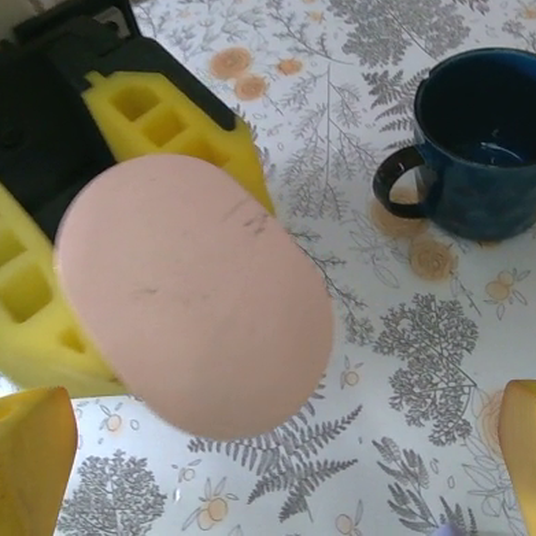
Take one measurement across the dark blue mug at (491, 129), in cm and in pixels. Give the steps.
Physical span: about 11.3 cm
Edges: (443, 227), (529, 53)
Span in pixels = sqrt((529 - 443)^2 + (227 - 53)^2) = 194 px
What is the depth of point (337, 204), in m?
0.376
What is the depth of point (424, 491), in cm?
27.0
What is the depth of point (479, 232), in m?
0.327
